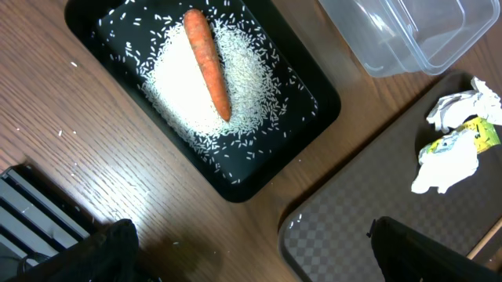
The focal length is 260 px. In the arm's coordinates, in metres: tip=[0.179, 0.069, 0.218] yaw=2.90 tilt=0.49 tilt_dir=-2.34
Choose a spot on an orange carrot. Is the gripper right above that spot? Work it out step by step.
Orange carrot: pixel (198, 30)
Where the gripper would land: (204, 161)
Offset right in the image: about -0.011 m
Offset up in the image: about 0.149 m
Image right, in the arm's axes = (cos(yaw), sin(yaw)) = (cos(2.90), sin(2.90)) = (-0.971, 0.239)
Image up, in the arm's axes = (-sin(yaw), cos(yaw)) = (-0.239, -0.971)
Move = offset right * image right + offset up * image up = -0.011 * (-0.971, 0.239) + 0.149 * (-0.239, -0.971) = (-0.025, -0.147) m
Target = tip + move = (0.179, 0.069) + (-0.025, -0.147) = (0.154, -0.078) m
Length of the move = sqrt((-0.025)^2 + (-0.147)^2) = 0.149 m
Lined up (within 0.02 m)? 0.149 >= 0.02, so no
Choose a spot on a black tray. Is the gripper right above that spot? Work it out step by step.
Black tray: pixel (316, 98)
Where the gripper would land: (204, 161)
Offset right in the image: about 0.146 m
Offset up in the image: about 0.084 m
Image right, in the arm's axes = (cos(yaw), sin(yaw)) = (cos(2.90), sin(2.90)) = (-0.971, 0.239)
Image up, in the arm's axes = (-sin(yaw), cos(yaw)) = (-0.239, -0.971)
Move = offset right * image right + offset up * image up = 0.146 * (-0.971, 0.239) + 0.084 * (-0.239, -0.971) = (-0.162, -0.047) m
Target = tip + move = (0.179, 0.069) + (-0.162, -0.047) = (0.017, 0.022) m
Length of the move = sqrt((-0.162)^2 + (-0.047)^2) = 0.169 m
Lined up (within 0.02 m)? 0.169 >= 0.02, so no
